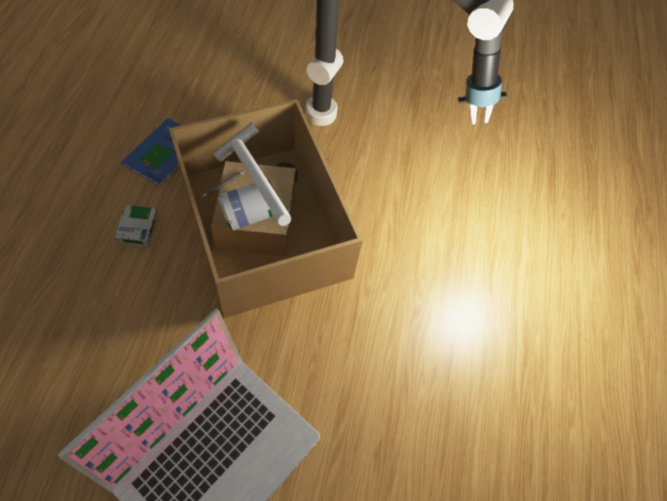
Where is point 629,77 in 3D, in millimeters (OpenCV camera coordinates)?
(866, -507, 1654)

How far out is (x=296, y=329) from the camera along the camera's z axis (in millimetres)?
1186

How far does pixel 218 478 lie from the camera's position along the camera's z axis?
40.14 inches

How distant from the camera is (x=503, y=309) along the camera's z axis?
125.0 cm

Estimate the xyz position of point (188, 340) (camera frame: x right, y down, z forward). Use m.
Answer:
(-0.248, 0.154, 0.943)

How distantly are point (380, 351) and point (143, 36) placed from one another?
1.133 metres

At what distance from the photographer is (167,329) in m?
1.162

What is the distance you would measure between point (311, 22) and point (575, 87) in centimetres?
79.6

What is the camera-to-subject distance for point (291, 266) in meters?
1.092

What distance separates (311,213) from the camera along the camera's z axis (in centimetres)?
132.9

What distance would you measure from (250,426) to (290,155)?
2.219 ft

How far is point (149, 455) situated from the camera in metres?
1.028

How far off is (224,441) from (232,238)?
42.0 cm

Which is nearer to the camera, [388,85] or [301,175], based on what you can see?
[301,175]

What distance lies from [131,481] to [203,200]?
632 millimetres

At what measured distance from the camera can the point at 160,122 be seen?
1.436 meters

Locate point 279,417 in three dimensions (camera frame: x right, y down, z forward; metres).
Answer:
(-0.105, 0.325, 1.082)

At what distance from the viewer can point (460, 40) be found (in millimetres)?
1680

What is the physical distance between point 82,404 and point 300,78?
3.281ft
